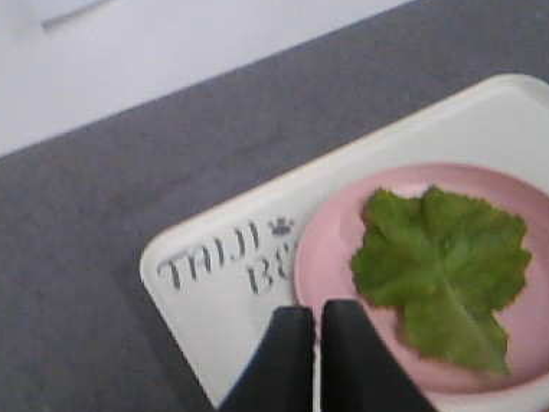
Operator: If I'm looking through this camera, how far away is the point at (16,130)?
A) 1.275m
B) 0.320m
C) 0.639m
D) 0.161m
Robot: C
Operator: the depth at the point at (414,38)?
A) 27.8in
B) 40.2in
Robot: A
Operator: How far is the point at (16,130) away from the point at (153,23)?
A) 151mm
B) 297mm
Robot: A
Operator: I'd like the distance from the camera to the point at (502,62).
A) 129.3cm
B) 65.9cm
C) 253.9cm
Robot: B
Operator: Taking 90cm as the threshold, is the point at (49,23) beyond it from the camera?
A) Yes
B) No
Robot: B
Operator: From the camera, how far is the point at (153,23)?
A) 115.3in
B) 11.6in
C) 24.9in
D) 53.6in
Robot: C
